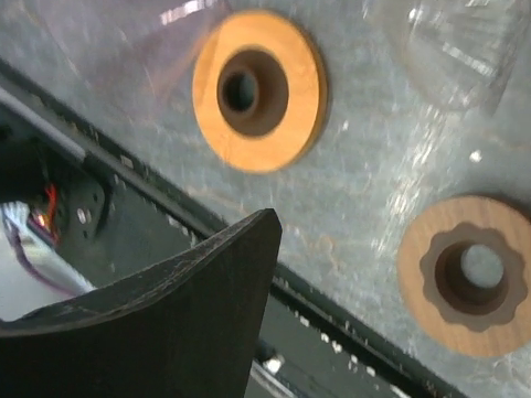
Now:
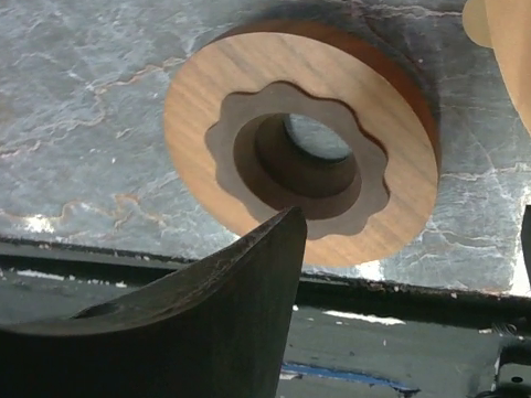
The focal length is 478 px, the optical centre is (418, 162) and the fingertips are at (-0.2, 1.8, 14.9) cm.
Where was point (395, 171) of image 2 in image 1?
[524, 306]
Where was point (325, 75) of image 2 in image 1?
[520, 239]
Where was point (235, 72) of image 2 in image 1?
[477, 214]
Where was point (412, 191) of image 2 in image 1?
[526, 323]
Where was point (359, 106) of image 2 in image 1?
[528, 262]
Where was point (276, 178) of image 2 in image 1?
[447, 277]
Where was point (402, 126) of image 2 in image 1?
out of view
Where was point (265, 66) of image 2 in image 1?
[494, 220]
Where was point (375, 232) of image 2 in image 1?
[488, 337]
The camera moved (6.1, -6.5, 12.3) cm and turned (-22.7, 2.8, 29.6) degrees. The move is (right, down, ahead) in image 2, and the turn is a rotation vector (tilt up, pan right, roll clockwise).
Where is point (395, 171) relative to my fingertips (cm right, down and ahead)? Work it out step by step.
Match in image 1: (524, 306)
Lens distortion: small
Without the rotation = (524, 306) rotated by (22.7, -2.8, -29.6) degrees = (507, 57)
Disparity in y = 57 - 171 = -114 px
Pixels from centre = 57 - 162 = -105 px
Depth = (focal length * move down - pixels from centre * move ahead) / disparity = (478 * (-6.5) - (-105) * 12.3) / (-114) = (-3107 - (-1291.5)) / (-114) = -1815.5 / (-114) = 15.9 cm
Right of the camera = (x - centre x) * depth / focal length = (395 - 418) * 15.9 / 478 = -0.8 cm
Down from the camera = (y - centre y) * depth / focal length = (171 - 162) * 15.9 / 478 = 0.3 cm
From the fingertips = (right, down, depth) - fingertips = (-0.8, 0.3, 15.9) - (-0.2, 1.8, 14.9) = (-0.6, -1.5, 1.0) cm
Between the fingers? no
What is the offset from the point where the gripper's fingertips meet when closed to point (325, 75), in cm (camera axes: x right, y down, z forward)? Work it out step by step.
Match in image 1: (520, 239)
Lens distortion: small
Without the rotation = (520, 239) rotated by (22.7, -2.8, -29.6) degrees = (476, -2)
Disparity in x = 476 - 325 = 151 px
Pixels from centre = 476 - 418 = 58 px
Depth = (focal length * move right - pixels from centre * move ahead) / disparity = (478 * 6.1 - 58 * 12.3) / 151 = (2915.8 - 713.4) / 151 = 2202.4 / 151 = 14.6 cm
Right of the camera = (x - centre x) * depth / focal length = (325 - 418) * 14.6 / 478 = -2.8 cm
Down from the camera = (y - centre y) * depth / focal length = (75 - 162) * 14.6 / 478 = -2.7 cm
From the fingertips = (right, down, depth) - fingertips = (-2.8, -2.7, 14.6) - (-0.2, 1.8, 14.9) = (-2.6, -4.5, -0.3) cm
Between the fingers? no
